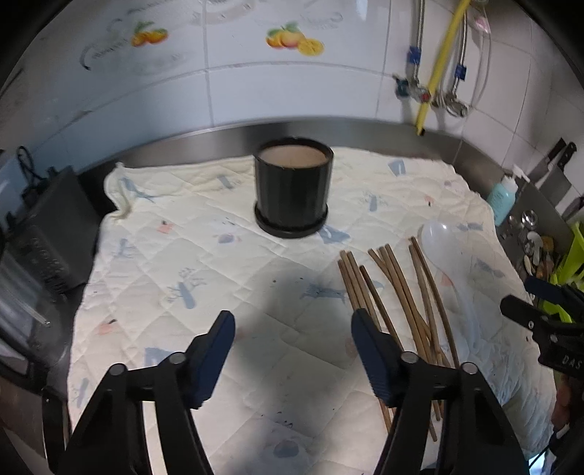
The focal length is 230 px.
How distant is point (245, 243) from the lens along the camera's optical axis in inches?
12.10

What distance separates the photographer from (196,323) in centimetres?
22.9

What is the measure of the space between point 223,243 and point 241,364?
0.169 metres

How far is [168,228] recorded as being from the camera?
12.68 inches

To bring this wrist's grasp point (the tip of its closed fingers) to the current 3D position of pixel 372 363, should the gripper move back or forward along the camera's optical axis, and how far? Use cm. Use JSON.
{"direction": "back", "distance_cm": 4.7}

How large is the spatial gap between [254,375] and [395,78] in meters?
0.558

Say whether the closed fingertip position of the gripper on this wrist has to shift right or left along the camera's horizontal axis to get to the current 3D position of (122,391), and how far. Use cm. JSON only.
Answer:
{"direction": "left", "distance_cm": 5.8}

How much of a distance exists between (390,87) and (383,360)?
0.500m

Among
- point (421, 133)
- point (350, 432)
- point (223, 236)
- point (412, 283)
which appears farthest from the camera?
point (421, 133)

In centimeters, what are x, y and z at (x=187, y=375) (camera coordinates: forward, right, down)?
(6.7, -3.8, 4.4)

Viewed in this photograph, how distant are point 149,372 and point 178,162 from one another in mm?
383

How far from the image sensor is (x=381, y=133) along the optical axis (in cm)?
40.2

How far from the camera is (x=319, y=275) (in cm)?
27.8

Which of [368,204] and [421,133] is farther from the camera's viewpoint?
[421,133]

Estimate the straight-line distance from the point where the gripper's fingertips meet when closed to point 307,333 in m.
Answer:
0.112

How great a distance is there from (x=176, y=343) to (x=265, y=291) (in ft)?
0.401

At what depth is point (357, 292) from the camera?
25.8 centimetres

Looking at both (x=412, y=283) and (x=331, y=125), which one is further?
(x=331, y=125)

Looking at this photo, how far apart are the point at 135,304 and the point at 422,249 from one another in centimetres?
41.9

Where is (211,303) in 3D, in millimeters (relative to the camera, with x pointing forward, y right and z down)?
(247, -94, 58)

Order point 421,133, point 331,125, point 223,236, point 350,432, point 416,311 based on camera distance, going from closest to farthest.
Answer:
point 350,432
point 416,311
point 223,236
point 331,125
point 421,133

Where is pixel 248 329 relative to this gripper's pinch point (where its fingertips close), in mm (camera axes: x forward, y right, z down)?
(99, -47, 47)

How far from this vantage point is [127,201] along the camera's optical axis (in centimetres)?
33.8

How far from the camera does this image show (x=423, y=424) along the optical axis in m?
0.042

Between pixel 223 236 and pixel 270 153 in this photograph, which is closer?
pixel 270 153

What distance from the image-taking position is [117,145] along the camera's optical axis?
0.962ft

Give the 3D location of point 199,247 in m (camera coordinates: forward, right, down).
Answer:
(0.301, -0.132, -0.009)
